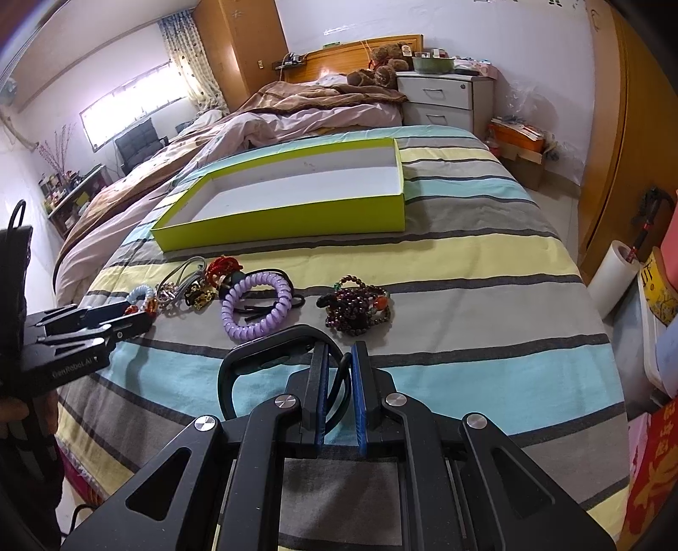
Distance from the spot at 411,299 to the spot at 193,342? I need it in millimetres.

Just about 156 millimetres.

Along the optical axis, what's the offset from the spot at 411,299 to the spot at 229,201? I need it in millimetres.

153 millimetres behind.

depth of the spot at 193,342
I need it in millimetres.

It's roughly 168 millimetres from the lens.

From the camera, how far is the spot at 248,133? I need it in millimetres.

Roughly 765 millimetres.

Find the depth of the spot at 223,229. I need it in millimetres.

Close to 226 millimetres.

